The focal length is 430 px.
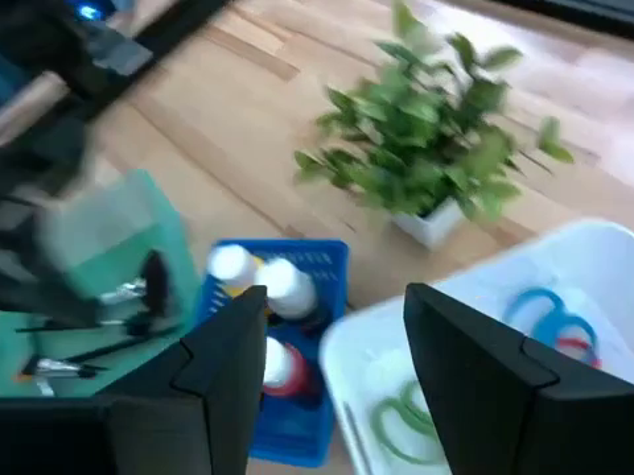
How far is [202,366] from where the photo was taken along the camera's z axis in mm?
66

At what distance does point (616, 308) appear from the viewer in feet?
0.893

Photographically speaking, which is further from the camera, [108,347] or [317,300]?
[108,347]

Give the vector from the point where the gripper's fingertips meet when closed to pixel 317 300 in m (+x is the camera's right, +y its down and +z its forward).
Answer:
(-0.007, 0.028, 0.204)

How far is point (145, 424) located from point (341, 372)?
10.05 inches

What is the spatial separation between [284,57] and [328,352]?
15.67 inches

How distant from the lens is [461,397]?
3.32 inches

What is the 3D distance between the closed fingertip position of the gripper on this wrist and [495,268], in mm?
195

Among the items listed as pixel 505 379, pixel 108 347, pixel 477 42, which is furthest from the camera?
pixel 477 42

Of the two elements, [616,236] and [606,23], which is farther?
[606,23]

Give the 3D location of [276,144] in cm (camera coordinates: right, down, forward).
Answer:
(-4.4, -10.1, 46.6)

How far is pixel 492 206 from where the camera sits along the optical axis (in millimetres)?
250

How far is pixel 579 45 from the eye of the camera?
42.1 cm

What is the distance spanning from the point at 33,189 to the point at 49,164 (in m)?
0.019

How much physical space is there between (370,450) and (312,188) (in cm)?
24.0

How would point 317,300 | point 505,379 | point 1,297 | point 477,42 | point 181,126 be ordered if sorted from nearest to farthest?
point 505,379
point 1,297
point 317,300
point 477,42
point 181,126

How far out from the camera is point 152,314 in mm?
400

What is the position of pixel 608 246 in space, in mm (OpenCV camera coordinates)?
(172, 5, 259)

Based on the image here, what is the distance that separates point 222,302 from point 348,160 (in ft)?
0.517

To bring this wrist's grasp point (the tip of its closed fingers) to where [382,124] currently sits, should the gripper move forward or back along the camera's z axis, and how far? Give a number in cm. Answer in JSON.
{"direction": "forward", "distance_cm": 14.7}

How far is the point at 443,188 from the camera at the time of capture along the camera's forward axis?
287mm

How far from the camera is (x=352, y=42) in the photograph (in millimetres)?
509

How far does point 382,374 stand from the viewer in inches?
12.53

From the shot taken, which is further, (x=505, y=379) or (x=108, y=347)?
(x=108, y=347)

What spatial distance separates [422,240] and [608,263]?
13.0cm

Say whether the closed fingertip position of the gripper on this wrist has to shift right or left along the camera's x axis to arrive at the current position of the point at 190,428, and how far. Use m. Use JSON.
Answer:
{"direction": "left", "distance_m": 0.023}

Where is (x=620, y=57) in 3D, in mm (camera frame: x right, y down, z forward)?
(280, -167, 402)
